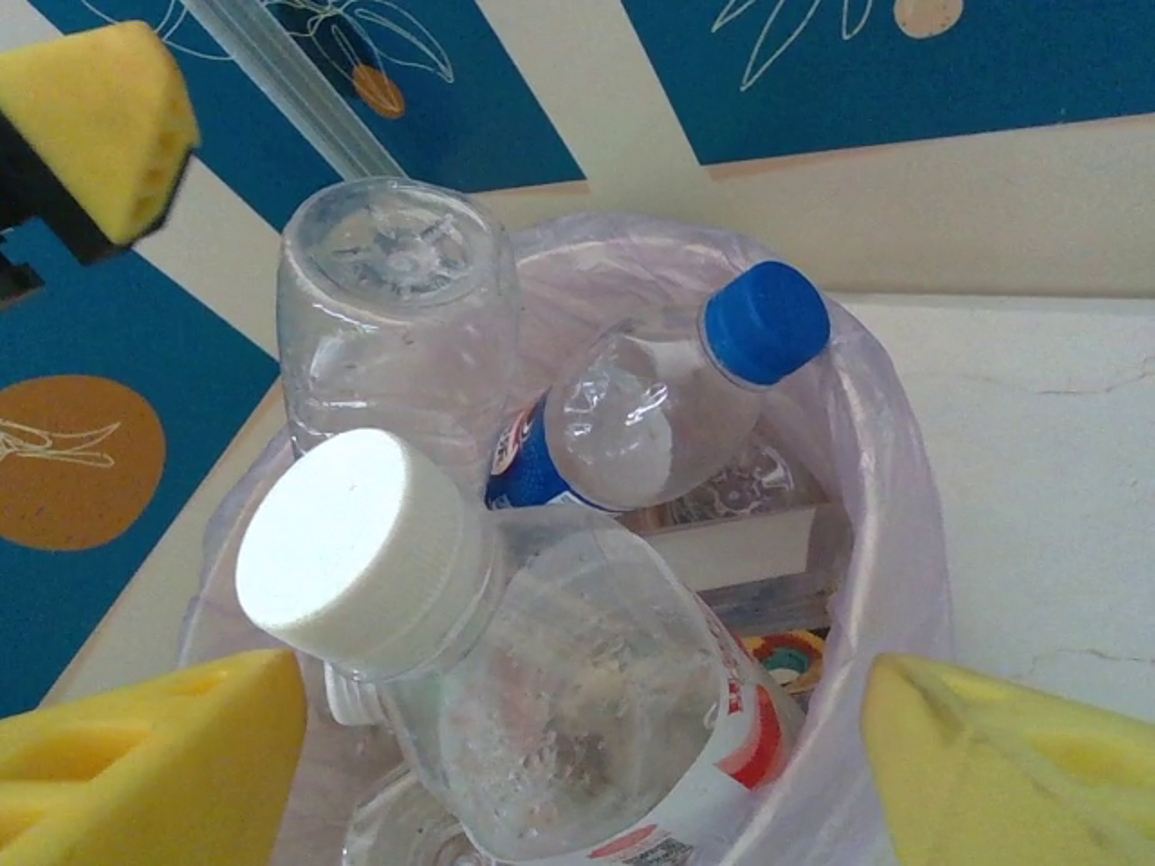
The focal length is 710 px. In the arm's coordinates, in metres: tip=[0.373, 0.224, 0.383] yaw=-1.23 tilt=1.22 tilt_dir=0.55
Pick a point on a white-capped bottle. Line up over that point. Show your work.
White-capped bottle: pixel (596, 722)
Where the gripper would land: (753, 799)
Gap right in the picture ≈ -0.015 m
Gap up in the picture ≈ 0.006 m
Picture right, in the arm's axes = (cos(yaw), sin(yaw)) = (cos(-1.23), sin(-1.23)) = (0.334, -0.942)
Picture up, in the arm's axes = (-sin(yaw), cos(yaw)) = (0.942, 0.334)
Move = gap right × picture right + gap up × picture up = -0.015 × (0.334, -0.942) + 0.006 × (0.942, 0.334) = (0.001, 0.016) m
New position = tip + move = (0.373, 0.224) + (0.001, 0.016) = (0.374, 0.240) m
Length of the move = √(0.001² + 0.016²) = 0.016 m
Lined up before the move (within 0.02 m)? 0.016 < 0.02, so yes
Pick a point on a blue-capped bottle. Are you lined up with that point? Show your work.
Blue-capped bottle: pixel (668, 406)
Where the gripper would land: (753, 799)
Gap right in the picture ≈ -0.008 m
Gap up in the picture ≈ 0.108 m
Picture right, in the arm's axes = (cos(yaw), sin(yaw)) = (cos(-1.23), sin(-1.23)) = (0.334, -0.942)
Picture up, in the arm's axes = (-sin(yaw), cos(yaw)) = (0.942, 0.334)
Move = gap right × picture right + gap up × picture up = -0.008 × (0.334, -0.942) + 0.108 × (0.942, 0.334) = (0.099, 0.044) m
New position = tip + move = (0.373, 0.224) + (0.099, 0.044) = (0.472, 0.268) m
Length of the move = √(0.099² + 0.044²) = 0.108 m
Lined up (within 0.02 m)? 0.108 ≥ 0.02, so no
